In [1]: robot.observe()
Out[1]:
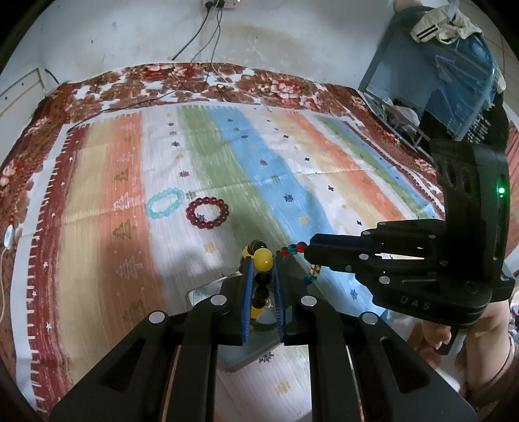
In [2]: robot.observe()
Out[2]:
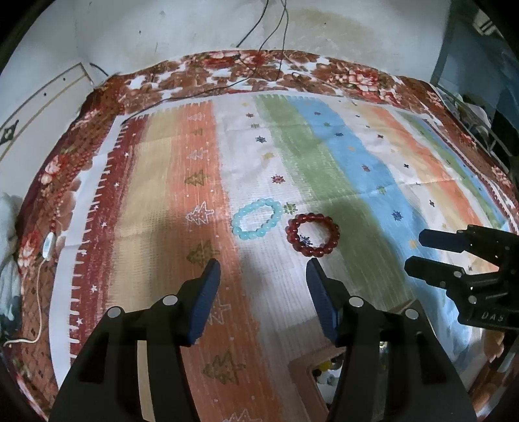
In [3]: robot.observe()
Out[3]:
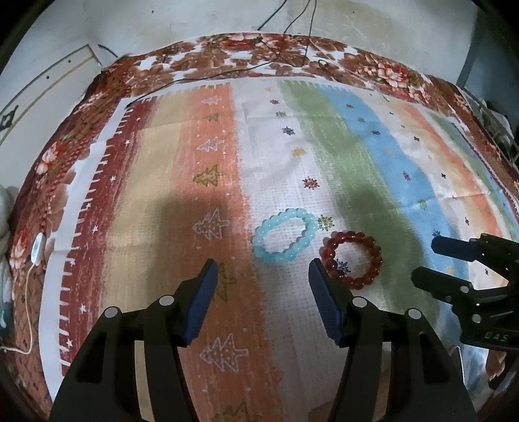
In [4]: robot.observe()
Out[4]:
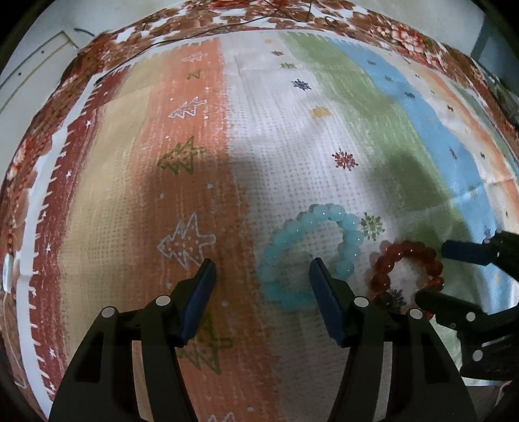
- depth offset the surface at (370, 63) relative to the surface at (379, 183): 108 mm.
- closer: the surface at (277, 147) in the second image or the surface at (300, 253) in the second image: The surface at (300, 253) in the second image.
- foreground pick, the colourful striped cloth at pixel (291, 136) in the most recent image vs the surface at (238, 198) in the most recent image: The surface at (238, 198) in the most recent image.
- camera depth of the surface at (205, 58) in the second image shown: 660 mm.
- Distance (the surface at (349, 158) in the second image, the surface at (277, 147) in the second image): 153 mm.
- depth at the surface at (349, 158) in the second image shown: 377 mm.
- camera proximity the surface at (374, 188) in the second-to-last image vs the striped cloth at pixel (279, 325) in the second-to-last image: The striped cloth at pixel (279, 325) in the second-to-last image.
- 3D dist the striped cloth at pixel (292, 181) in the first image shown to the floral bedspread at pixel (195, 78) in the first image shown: 727 mm.
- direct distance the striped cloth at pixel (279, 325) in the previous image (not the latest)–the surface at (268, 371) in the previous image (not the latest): 46 mm.
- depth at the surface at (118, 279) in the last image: 108 mm.
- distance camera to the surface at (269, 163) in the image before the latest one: 270 mm.
